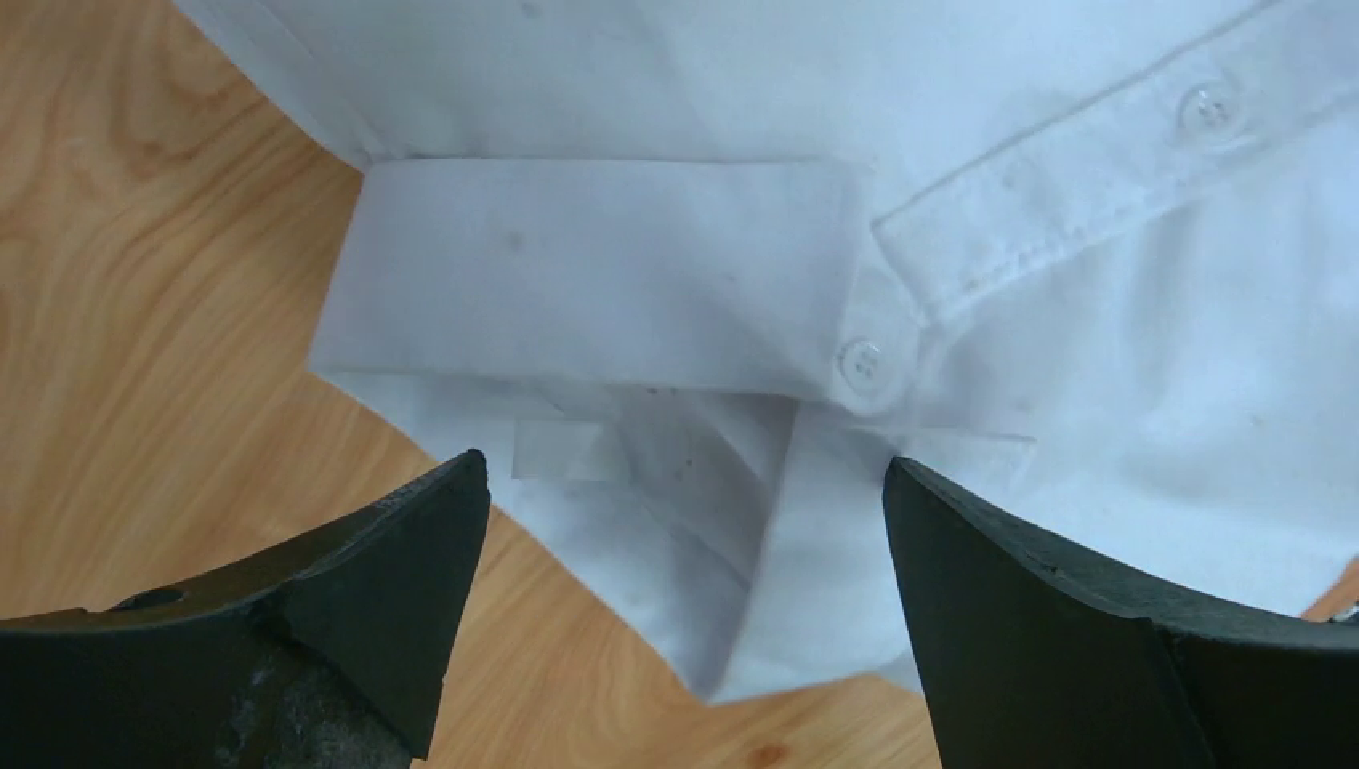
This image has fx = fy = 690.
Operator: To reach the button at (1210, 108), which way would the shirt at (771, 244) need to slide across the image, right or left?
Robot: right
Operator: Is the width of the button over 3 centimetres?
Robot: no
Operator: The direction from the button to the shirt at (771, 244) in the image: down or up?
Robot: down
